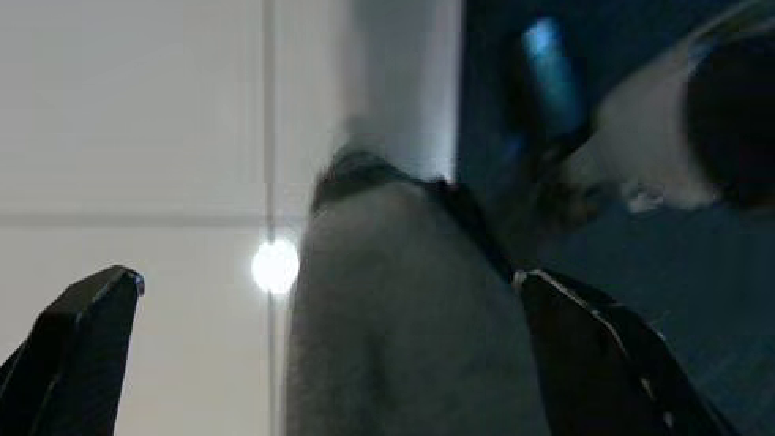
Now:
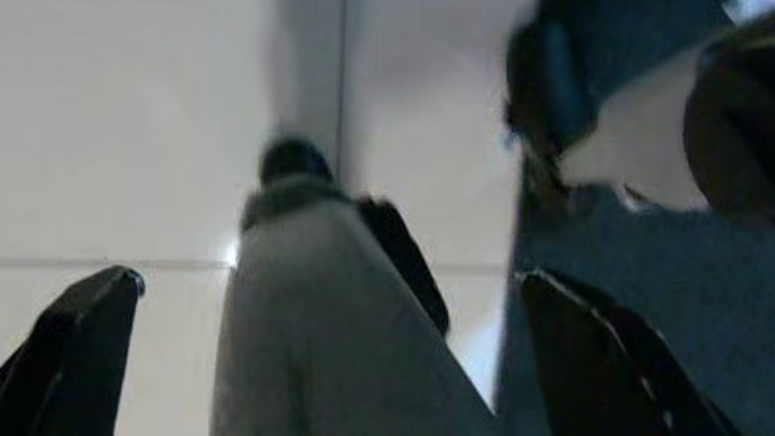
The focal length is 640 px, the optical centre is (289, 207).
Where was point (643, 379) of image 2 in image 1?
on the gripper
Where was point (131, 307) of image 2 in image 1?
on the gripper
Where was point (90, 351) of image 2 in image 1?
on the gripper
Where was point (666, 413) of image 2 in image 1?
on the gripper
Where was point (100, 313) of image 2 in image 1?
on the gripper
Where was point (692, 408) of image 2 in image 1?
on the gripper
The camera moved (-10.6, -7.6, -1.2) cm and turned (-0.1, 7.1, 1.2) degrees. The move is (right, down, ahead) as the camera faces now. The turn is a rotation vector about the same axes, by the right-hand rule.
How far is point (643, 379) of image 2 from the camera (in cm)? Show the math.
In image 1: it moves with the camera, so can't triangulate
Depth ≈ 7.8 cm
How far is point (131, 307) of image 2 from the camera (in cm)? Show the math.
In image 1: it moves with the camera, so can't triangulate
Depth ≈ 11.0 cm
